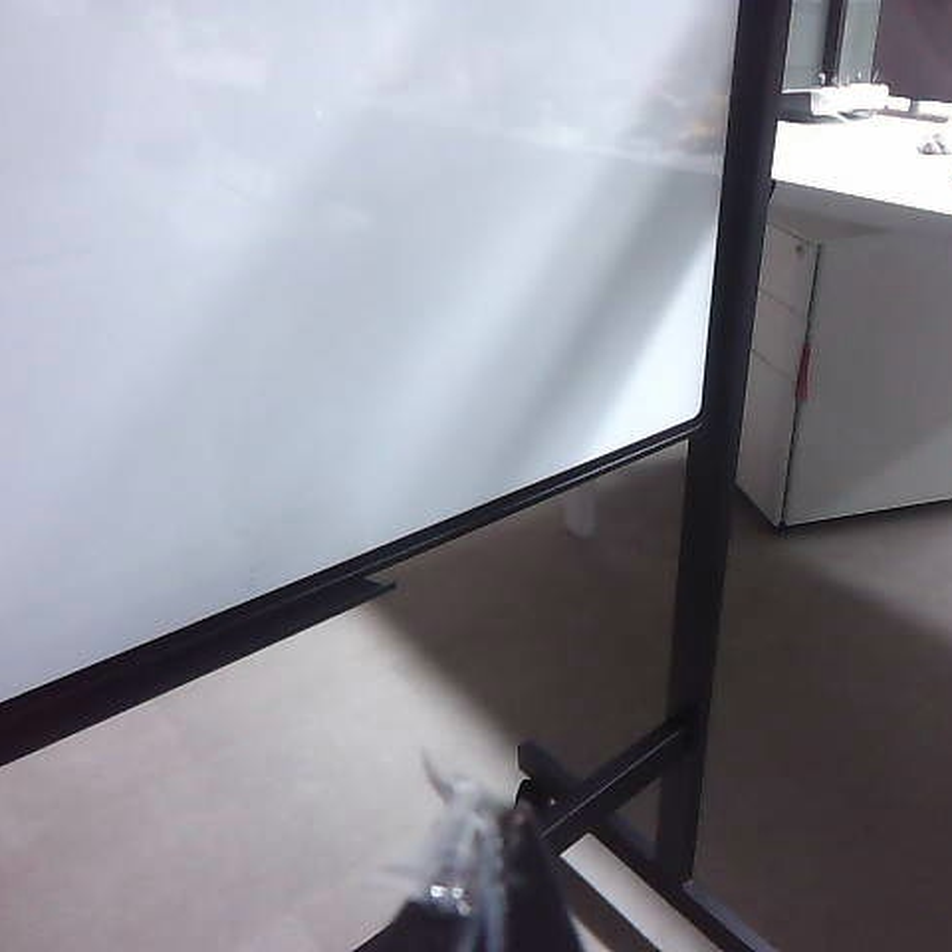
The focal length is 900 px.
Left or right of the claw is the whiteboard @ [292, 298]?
left

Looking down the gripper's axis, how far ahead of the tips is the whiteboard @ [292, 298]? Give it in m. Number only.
0.368

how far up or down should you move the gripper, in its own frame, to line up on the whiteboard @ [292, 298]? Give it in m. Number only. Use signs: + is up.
-0.059

